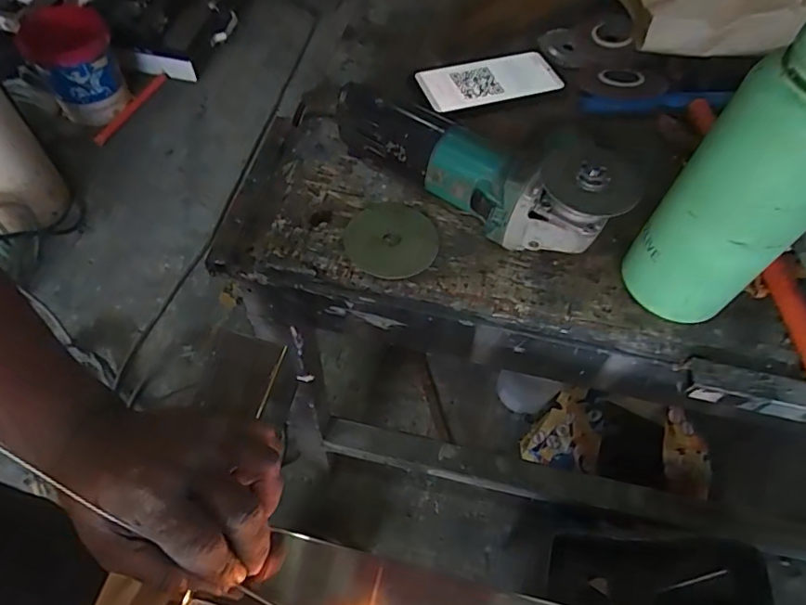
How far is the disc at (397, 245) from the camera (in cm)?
48.2
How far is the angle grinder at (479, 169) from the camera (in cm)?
46.1
